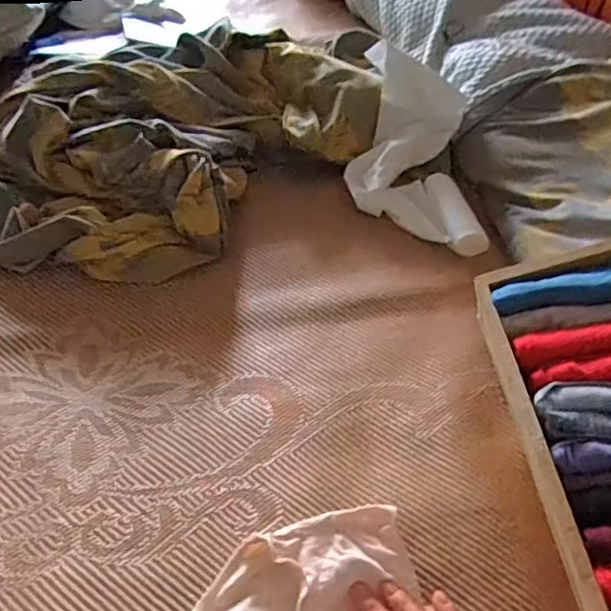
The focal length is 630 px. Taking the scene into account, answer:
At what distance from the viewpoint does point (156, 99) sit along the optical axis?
2.892 feet

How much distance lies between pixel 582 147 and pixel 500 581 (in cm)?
59.3

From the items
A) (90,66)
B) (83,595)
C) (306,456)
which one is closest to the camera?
(83,595)

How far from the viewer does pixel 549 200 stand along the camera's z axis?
80.5 centimetres

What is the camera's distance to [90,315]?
729 millimetres

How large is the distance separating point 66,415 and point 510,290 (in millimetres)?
466

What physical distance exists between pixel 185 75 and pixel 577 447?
27.91 inches

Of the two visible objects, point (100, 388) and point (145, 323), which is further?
point (145, 323)

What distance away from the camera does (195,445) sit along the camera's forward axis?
61.0 centimetres

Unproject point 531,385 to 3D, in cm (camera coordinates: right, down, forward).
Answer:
(21.2, 7.5, 59.3)

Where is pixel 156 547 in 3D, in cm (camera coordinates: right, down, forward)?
(-12.8, 20.8, 54.2)

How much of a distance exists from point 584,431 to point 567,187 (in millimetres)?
393

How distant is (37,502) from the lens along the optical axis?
568 mm

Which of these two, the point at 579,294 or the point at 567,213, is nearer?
the point at 579,294

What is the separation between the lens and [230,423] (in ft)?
2.075

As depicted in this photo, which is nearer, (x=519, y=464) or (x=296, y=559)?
(x=296, y=559)

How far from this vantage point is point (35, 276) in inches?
29.96

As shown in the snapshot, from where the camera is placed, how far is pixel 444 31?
3.593 feet

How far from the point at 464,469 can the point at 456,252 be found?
0.309 meters

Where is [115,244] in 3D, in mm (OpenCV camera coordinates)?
(-223, -72, 744)

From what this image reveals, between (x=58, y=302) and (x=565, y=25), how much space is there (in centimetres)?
90.3

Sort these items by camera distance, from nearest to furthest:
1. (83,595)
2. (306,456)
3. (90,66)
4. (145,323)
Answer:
(83,595) < (306,456) < (145,323) < (90,66)

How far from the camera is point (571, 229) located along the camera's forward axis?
2.580 ft
